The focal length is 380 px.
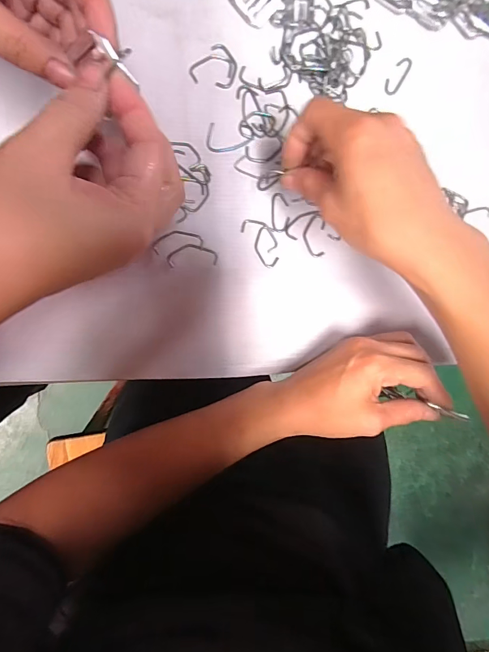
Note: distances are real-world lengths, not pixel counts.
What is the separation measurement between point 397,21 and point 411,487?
1227 mm

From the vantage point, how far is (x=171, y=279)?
29.7cm

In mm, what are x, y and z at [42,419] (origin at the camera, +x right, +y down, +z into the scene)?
(-561, 258, 1047)

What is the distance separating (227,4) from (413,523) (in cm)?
140.1

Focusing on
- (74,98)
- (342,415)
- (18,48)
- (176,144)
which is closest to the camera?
(74,98)

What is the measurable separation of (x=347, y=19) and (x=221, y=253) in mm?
214

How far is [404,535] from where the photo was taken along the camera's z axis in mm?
1247

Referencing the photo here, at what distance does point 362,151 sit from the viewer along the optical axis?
19.8 cm

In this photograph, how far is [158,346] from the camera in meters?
0.299

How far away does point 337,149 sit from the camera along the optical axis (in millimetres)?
206

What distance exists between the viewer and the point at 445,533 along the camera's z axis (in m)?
1.178

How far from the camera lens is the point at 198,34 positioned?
291mm

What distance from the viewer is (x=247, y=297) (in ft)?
1.021

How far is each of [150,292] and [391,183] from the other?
0.184 meters

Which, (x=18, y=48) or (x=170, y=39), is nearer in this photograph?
(x=18, y=48)

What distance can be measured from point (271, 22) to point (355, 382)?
285 mm

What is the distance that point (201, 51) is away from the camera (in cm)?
29.2

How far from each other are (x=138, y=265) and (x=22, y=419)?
0.980 metres

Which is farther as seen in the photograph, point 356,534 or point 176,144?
point 356,534

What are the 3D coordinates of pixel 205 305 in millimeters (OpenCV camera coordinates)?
(-32, -16, 304)

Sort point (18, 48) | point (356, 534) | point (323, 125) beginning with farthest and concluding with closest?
point (356, 534), point (323, 125), point (18, 48)

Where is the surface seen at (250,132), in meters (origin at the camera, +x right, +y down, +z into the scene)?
(0.005, -0.156, 0.303)

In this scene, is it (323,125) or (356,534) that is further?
(356,534)
